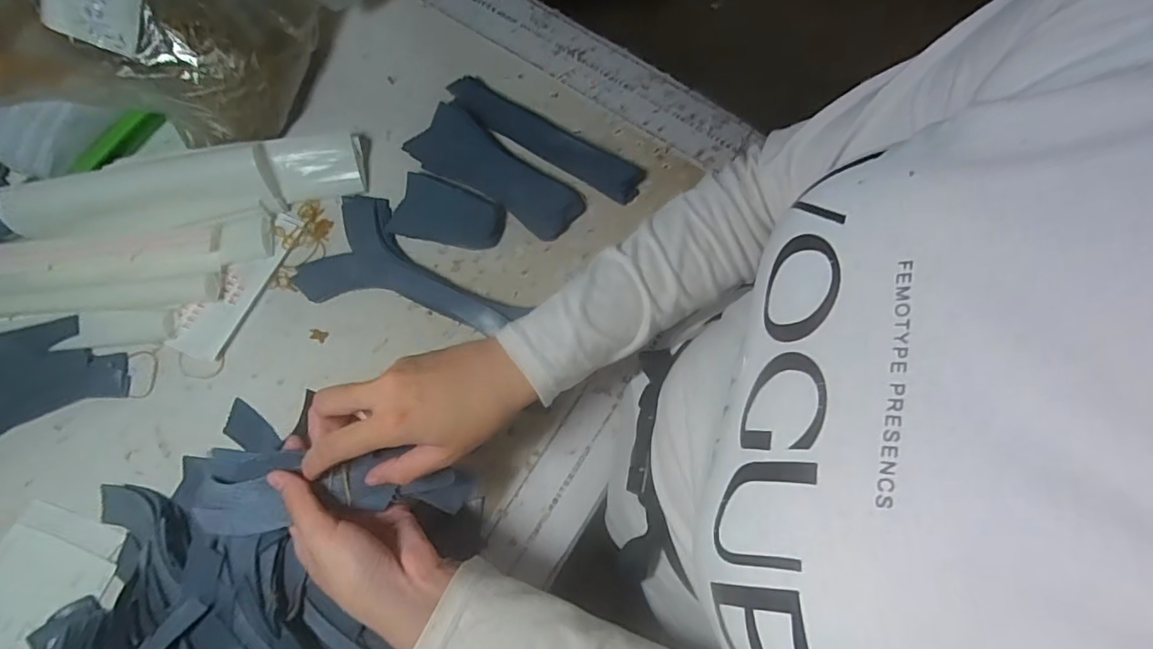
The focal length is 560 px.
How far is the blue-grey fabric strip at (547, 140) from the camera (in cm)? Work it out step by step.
Opposite edges: (446, 86), (638, 191)
Physical size ≈ 21.0 cm
Size in the image = √((638 - 446)² + (191 - 86)²) = 219 px
Depth = focal length · physical size / size in the image = 560 · 21.0 / 219 = 53.7 cm
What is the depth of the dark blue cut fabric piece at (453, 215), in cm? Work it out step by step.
Opposite edges: (401, 200), (502, 235)
Physical size ≈ 9.9 cm
Size in the image = √((502 - 401)² + (235 - 200)²) = 107 px
Depth = focal length · physical size / size in the image = 560 · 9.9 / 107 = 51.8 cm
